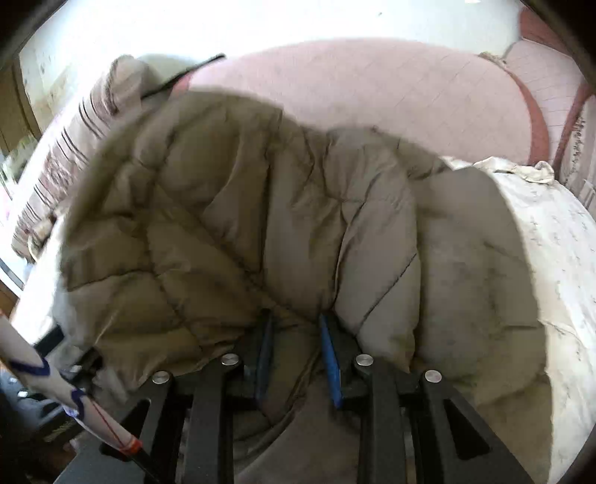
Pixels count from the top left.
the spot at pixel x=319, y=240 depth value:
11.0 cm.
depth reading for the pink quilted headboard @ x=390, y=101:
24.6 cm.
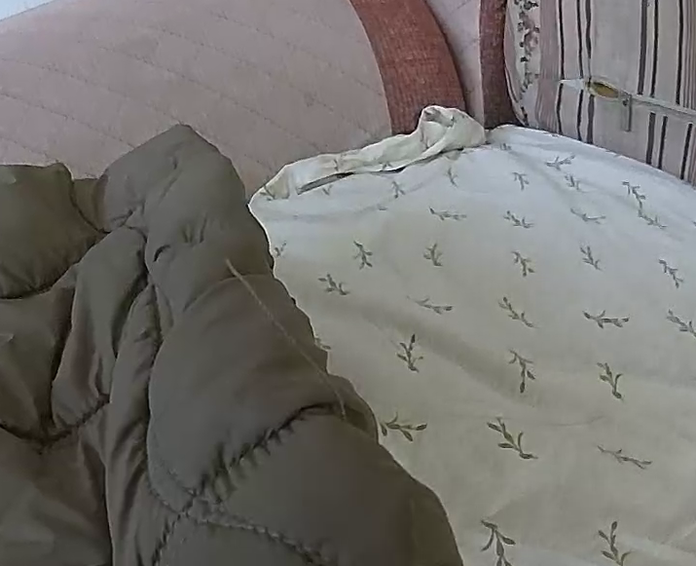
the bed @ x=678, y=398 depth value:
26.7 cm.
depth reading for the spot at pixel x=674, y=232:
38.5 cm.
